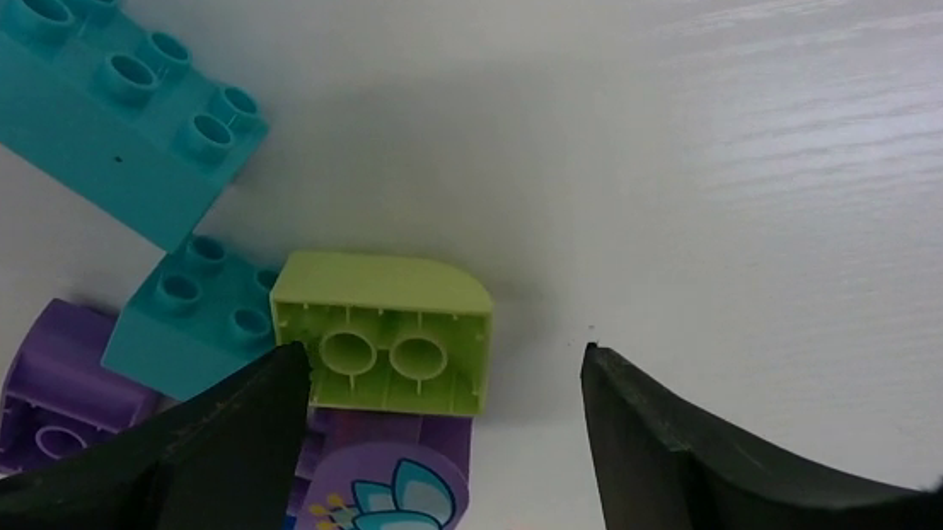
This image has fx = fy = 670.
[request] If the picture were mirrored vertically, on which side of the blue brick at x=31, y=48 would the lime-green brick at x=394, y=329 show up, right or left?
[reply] right
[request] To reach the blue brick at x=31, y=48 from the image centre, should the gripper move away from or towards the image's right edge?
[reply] away from
